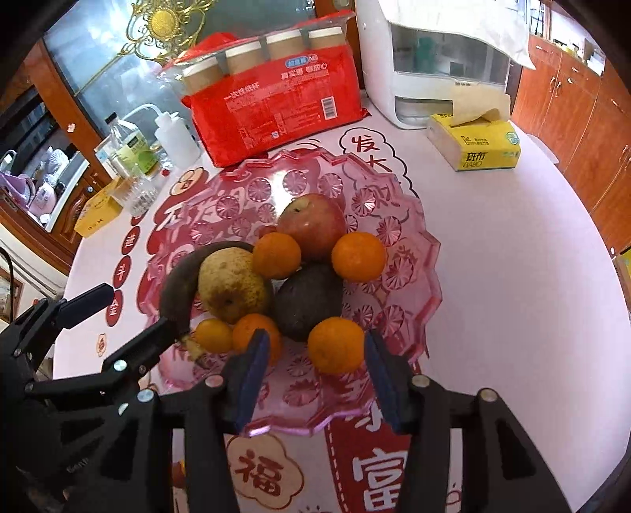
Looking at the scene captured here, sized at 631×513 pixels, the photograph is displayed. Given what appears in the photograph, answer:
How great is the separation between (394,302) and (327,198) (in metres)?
0.11

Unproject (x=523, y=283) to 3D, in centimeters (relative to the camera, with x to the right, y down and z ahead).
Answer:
(23.9, 1.3, 20.3)

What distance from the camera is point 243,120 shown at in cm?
30.6

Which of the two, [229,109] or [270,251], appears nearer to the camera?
[270,251]

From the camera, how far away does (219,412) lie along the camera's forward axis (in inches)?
2.50

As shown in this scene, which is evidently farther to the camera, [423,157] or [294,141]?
[294,141]

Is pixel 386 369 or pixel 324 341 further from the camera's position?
pixel 324 341

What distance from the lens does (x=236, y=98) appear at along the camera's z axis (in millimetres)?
272

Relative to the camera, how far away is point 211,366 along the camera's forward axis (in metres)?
0.18

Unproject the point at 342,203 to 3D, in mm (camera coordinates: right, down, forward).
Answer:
(28, -72, 248)

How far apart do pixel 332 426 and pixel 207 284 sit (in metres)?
0.17

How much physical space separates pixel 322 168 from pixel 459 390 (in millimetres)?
266

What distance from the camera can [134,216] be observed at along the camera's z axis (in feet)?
1.25

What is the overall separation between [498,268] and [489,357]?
103 mm

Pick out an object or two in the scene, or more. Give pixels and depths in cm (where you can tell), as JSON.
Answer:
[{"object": "mandarin", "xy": [336, 345], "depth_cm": 14.9}, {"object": "yellow tissue box", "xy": [473, 146], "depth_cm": 24.5}, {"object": "white appliance", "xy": [442, 67]}, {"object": "dark avocado", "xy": [308, 302], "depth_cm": 18.2}, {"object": "pink glass fruit bowl", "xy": [430, 253]}]

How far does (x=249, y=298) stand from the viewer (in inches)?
7.66

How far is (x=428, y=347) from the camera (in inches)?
7.86

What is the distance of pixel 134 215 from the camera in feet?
1.24
